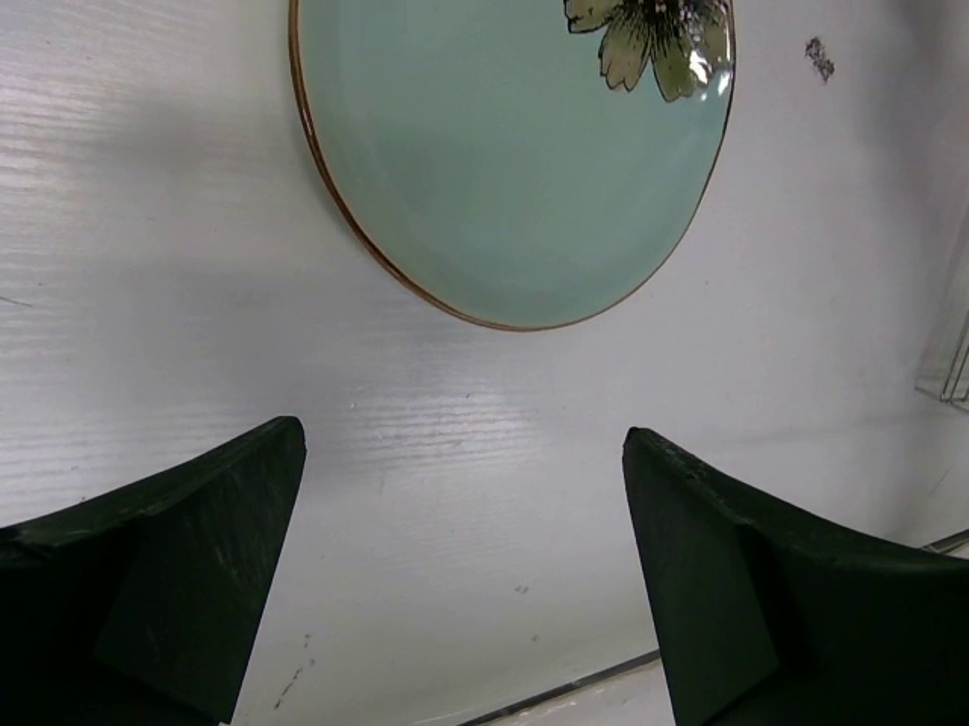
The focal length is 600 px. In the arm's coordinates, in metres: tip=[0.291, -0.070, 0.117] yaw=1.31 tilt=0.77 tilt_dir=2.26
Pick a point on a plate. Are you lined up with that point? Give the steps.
Plate: at (512, 150)
Spot straight below the gripper: (339, 346)
Error right in the image: about 0.076 m
Error up in the image: about 0.077 m
Image right, in the arm's axes = (cos(yaw), sin(yaw)) = (cos(1.31), sin(1.31)) = (0.258, 0.966)
Image up, in the arm's axes = (-sin(yaw), cos(yaw)) = (-0.966, 0.258)
Move = error right * image right + error up * image up = 0.076 * (0.258, 0.966) + 0.077 * (-0.966, 0.258) = (-0.055, 0.093) m
Goal = tip + move = (0.291, -0.070) + (-0.055, 0.093) = (0.236, 0.023) m
Distance to move = sqrt((-0.055)^2 + 0.093^2) = 0.108 m
Lined up (within 0.02 m)? 0.108 >= 0.02, so no
